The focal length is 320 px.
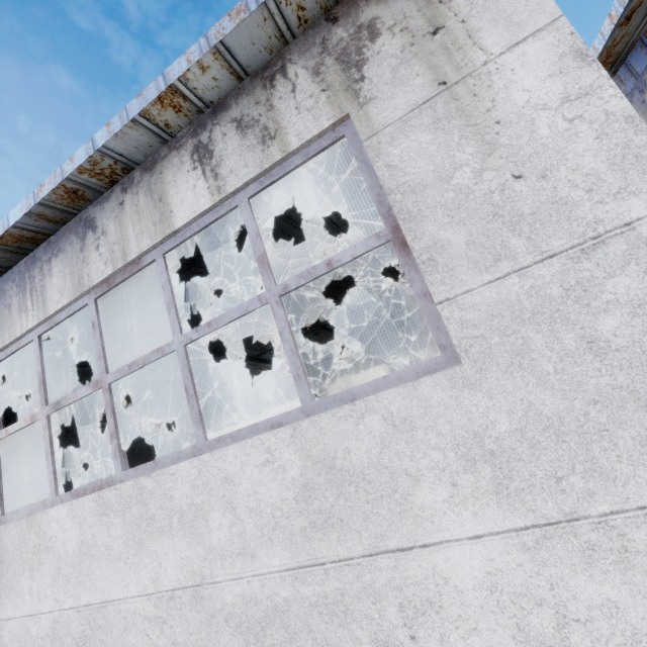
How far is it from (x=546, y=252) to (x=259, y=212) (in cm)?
431

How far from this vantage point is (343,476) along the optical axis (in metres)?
2.25

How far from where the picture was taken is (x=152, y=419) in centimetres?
1655

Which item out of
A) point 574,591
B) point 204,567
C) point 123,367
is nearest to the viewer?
point 574,591

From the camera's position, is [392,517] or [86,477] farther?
[86,477]

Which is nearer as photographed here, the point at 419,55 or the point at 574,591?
the point at 574,591

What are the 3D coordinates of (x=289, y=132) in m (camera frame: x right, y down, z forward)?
(-0.29, -1.62, 2.76)

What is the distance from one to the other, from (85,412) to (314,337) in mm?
10527

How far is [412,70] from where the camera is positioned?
2379 millimetres

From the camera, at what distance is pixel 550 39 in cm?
204

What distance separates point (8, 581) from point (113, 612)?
1743 millimetres

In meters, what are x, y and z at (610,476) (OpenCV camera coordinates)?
(1.50, 0.80, 1.70)

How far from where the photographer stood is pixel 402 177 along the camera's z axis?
7.61ft

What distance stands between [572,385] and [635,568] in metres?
0.92

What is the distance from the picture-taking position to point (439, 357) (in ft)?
7.05

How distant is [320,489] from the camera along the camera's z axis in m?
2.30

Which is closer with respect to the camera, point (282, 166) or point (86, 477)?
point (282, 166)

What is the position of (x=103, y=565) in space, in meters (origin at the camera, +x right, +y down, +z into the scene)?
(-2.08, 2.29, 3.06)

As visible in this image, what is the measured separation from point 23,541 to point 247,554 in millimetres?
3007

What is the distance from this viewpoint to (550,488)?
1.79 m

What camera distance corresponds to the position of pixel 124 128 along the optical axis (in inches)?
120

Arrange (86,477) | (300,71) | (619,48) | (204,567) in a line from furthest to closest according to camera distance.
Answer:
(86,477), (619,48), (300,71), (204,567)

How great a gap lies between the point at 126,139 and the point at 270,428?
3.08 m
